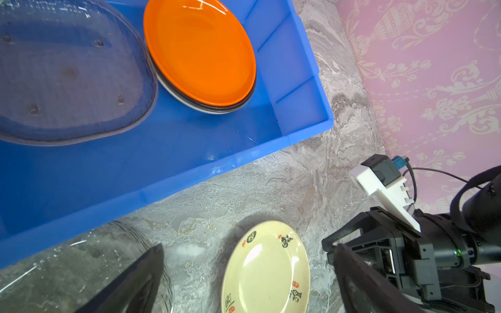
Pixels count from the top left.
Are your fingers closer to the orange plate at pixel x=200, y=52 or the blue plastic bin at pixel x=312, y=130?
The closer one is the blue plastic bin.
